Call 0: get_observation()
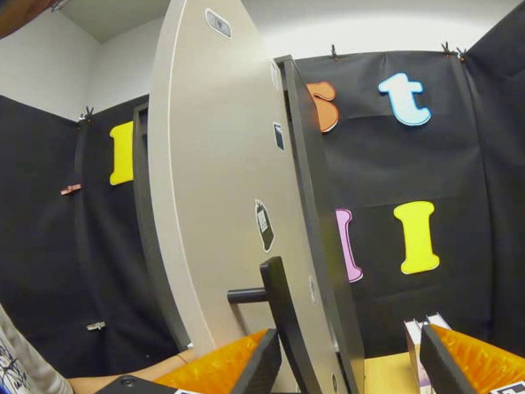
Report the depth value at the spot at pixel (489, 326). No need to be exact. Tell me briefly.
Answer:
Looks like 0.79 metres.
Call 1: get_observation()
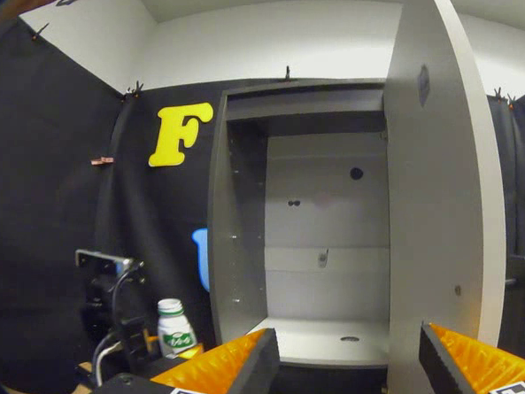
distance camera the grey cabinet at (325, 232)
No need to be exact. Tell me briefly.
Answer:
0.78 metres, roughly.
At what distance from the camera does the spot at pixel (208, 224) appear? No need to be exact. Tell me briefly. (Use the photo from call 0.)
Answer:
0.16 metres, roughly.
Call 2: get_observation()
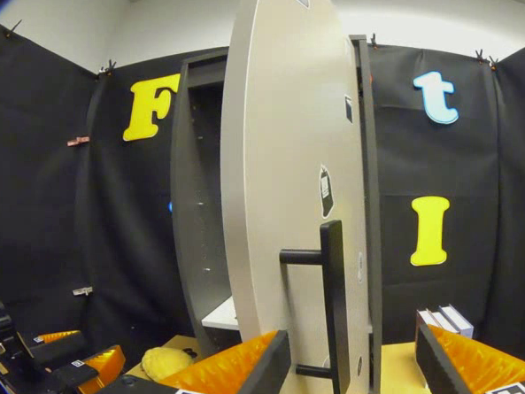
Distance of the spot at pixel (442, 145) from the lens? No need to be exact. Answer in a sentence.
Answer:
It's about 0.96 metres away.
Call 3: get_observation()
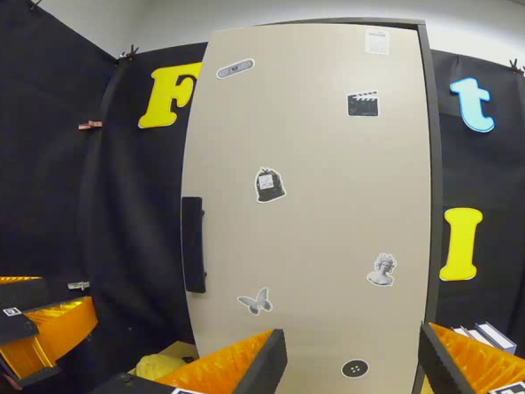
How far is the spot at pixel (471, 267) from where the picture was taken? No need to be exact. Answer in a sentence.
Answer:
It's roughly 0.81 metres from the lens.
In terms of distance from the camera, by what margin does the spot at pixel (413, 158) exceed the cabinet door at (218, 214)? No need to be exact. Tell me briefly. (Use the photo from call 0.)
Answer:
Around 0.80 metres, I think.
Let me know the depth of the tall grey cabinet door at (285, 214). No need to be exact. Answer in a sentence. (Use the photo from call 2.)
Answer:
That's 0.19 metres.
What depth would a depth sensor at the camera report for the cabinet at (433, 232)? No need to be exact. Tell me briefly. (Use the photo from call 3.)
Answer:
0.35 metres.
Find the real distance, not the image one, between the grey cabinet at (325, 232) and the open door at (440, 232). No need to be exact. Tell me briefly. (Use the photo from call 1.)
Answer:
Around 0.61 metres, point to point.
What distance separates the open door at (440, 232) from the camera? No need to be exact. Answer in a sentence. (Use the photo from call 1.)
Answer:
Its depth is about 0.18 metres.
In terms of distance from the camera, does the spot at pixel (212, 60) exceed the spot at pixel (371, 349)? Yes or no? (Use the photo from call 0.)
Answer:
no
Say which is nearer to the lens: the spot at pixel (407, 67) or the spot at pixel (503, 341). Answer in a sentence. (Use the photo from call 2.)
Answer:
That would be the spot at pixel (503, 341).
